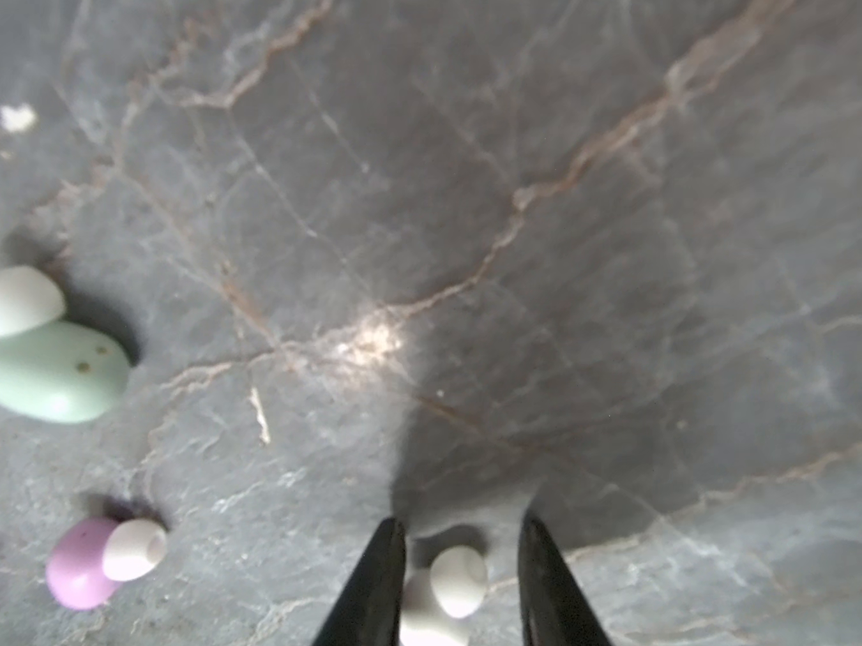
Operator: After spinning the image half a turn, is the worktop at (605, 210) on the right-hand side?
1: yes
2: no
Robot: 2: no
Operator: From the viewpoint of someone looking back toward the camera, is the white earbud at (446, 602) left of the worktop at (605, 210)?
1: yes
2: no
Robot: 2: no
